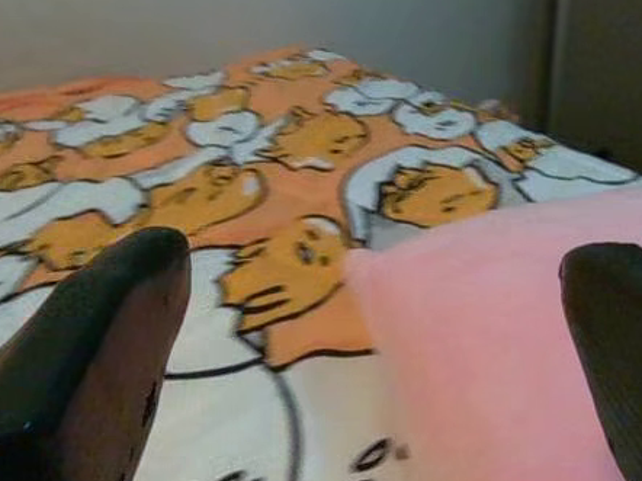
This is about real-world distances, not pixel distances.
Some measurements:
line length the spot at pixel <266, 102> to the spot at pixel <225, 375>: 55.3cm
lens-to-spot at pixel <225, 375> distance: 38.9cm
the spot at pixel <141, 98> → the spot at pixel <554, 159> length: 64.5cm
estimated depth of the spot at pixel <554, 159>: 62.1cm
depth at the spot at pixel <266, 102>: 86.0cm
